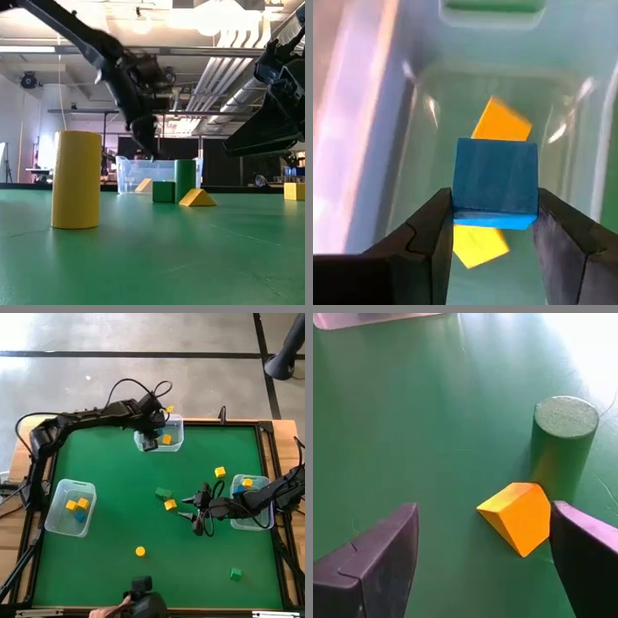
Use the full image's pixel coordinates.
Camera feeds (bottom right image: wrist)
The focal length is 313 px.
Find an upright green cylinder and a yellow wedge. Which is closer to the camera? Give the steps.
Upright green cylinder: at (563, 432), depth ≈ 14.3 cm
Yellow wedge: at (520, 516), depth ≈ 16.7 cm
Compare the depths: 14.3 < 16.7
Answer: upright green cylinder
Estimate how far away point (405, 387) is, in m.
0.281
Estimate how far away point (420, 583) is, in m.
0.165
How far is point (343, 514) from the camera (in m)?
0.197
